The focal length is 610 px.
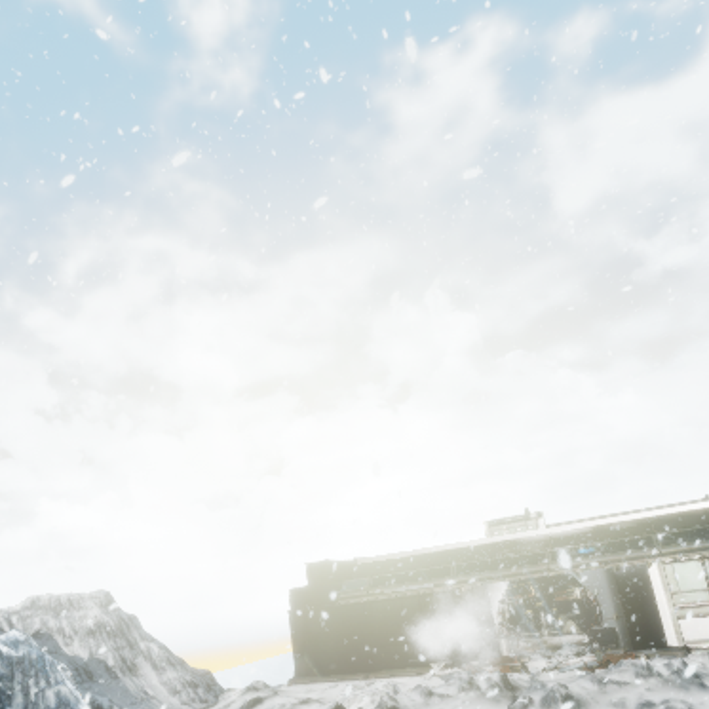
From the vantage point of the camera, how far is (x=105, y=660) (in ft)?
65.4

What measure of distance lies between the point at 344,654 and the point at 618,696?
36.1 ft

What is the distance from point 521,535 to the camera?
970 inches

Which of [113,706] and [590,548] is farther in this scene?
[590,548]

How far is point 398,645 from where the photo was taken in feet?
73.0

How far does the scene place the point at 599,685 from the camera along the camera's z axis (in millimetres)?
15963

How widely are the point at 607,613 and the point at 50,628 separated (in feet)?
64.9

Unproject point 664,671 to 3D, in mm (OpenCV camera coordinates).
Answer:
(8468, 8851, 16064)

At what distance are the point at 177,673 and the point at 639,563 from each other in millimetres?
16988

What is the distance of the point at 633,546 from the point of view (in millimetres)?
28427

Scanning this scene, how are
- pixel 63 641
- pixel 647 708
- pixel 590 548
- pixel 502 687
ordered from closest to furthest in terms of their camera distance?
pixel 647 708 < pixel 502 687 < pixel 63 641 < pixel 590 548

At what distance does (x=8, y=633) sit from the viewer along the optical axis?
18.9 m

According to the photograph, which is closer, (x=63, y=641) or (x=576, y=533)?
(x=63, y=641)

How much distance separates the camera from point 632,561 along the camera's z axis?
20.3 meters

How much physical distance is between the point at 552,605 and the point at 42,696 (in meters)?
21.0

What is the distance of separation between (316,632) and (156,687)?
22.0ft

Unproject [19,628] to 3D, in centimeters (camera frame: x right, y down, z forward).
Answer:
(-1243, 1028, 2047)

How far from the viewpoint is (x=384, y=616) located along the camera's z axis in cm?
2280

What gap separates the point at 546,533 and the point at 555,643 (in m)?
5.72

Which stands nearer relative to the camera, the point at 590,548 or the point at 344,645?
the point at 344,645

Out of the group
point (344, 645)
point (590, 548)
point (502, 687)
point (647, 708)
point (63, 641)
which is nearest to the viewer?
point (647, 708)

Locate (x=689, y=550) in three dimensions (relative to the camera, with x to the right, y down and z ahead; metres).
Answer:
(10.91, 6.65, 19.90)

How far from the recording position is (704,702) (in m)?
14.8
